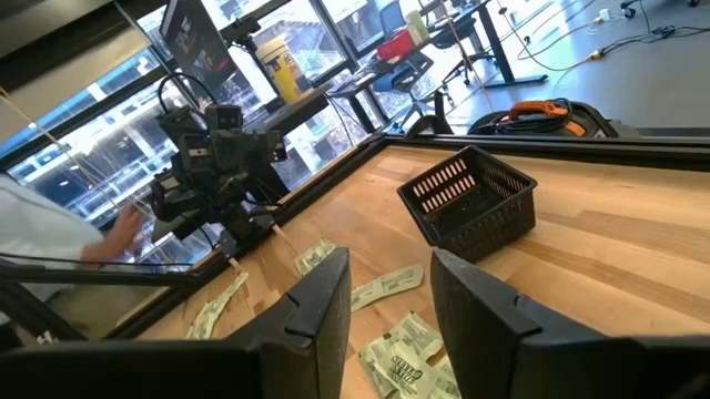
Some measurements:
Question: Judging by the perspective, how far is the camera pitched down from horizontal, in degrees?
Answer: about 22°

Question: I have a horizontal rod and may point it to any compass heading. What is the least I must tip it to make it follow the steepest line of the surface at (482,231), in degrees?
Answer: about 76°

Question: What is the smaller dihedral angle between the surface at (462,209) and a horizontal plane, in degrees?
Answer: about 0°

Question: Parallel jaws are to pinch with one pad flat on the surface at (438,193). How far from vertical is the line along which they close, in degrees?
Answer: about 83°

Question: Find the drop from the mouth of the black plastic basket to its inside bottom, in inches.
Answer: about 2.0 inches

